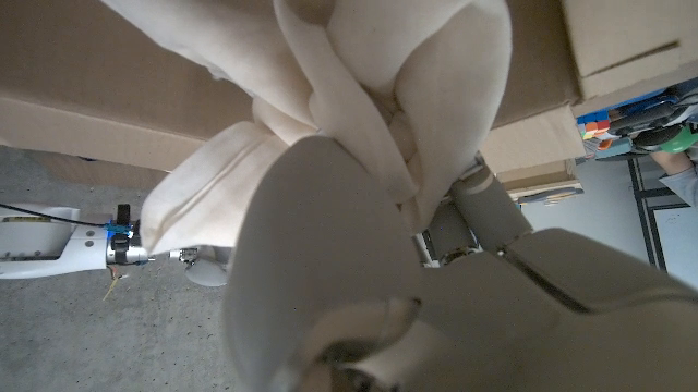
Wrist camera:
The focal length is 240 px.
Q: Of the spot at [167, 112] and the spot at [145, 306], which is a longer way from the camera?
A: spot at [145, 306]
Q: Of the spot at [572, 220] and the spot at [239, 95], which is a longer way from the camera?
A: spot at [572, 220]
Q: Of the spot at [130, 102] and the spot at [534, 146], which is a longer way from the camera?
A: spot at [534, 146]
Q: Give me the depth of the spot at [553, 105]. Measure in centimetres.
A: 16.2
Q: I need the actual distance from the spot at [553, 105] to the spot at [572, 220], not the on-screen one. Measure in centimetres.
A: 202.9
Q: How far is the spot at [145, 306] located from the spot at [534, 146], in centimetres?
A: 89.0
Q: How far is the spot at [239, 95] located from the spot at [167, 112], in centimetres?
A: 5.7
